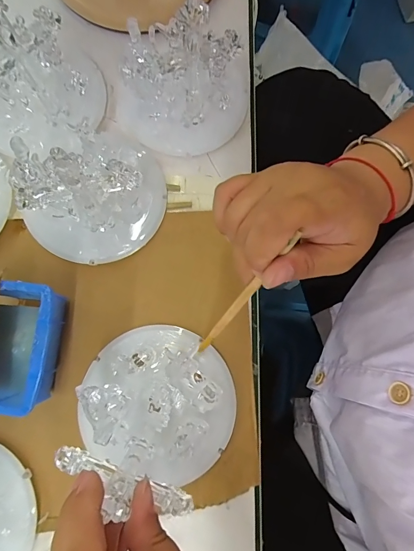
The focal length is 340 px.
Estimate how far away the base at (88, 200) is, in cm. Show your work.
Edges: (14, 196), (167, 196)
True size ~ 13.9 cm
Size in pixels = 167 - 14 = 153 px
Depth = focal length * true size / size in pixels = 340 * 13.9 / 153 = 30.9 cm
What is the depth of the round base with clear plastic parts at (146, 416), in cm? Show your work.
Edges: (158, 324), (159, 482)
True size ~ 12.8 cm
Size in pixels = sqrt((159 - 158)**2 + (482 - 324)**2) = 158 px
Depth = focal length * true size / size in pixels = 340 * 12.8 / 158 = 27.5 cm
